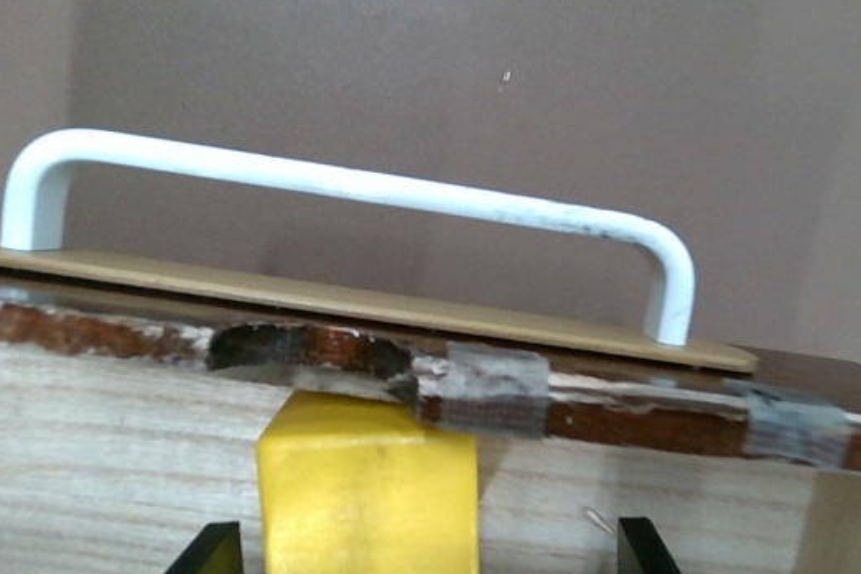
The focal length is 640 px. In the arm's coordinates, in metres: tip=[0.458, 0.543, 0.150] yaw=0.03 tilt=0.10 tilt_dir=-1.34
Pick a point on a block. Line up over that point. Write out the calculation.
Block: pixel (371, 513)
Spot straight below the gripper: (431, 530)
Offset right in the picture ≈ -0.011 m
Offset up in the picture ≈ 0.020 m
Picture right, in the arm's axes = (cos(yaw), sin(yaw)) = (cos(0.03), sin(0.03)) = (1.000, 0.030)
Picture up, in the arm's axes = (-sin(yaw), cos(yaw)) = (-0.030, 1.000)
Move = offset right × picture right + offset up × picture up = -0.011 × (1.000, 0.030) + 0.020 × (-0.030, 1.000) = (-0.012, 0.020) m
New position = tip + move = (0.458, 0.543) + (-0.012, 0.020) = (0.446, 0.563) m
Length of the move = √((-0.012)² + 0.020²) = 0.023 m
Lined up already (within 0.02 m)? 0.023 ≥ 0.02, so no
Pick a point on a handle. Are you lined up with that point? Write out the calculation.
Handle: pixel (354, 189)
Spot straight below the gripper: (431, 530)
Offset right in the picture ≈ -0.015 m
Offset up in the picture ≈ 0.088 m
Picture right, in the arm's axes = (cos(yaw), sin(yaw)) = (cos(0.03), sin(0.03)) = (1.000, 0.030)
Picture up, in the arm's axes = (-sin(yaw), cos(yaw)) = (-0.030, 1.000)
Move = offset right × picture right + offset up × picture up = -0.015 × (1.000, 0.030) + 0.088 × (-0.030, 1.000) = (-0.018, 0.088) m
New position = tip + move = (0.458, 0.543) + (-0.018, 0.088) = (0.440, 0.631) m
Length of the move = √((-0.018)² + 0.088²) = 0.090 m
Lined up (within 0.02 m)? 0.090 ≥ 0.02, so no
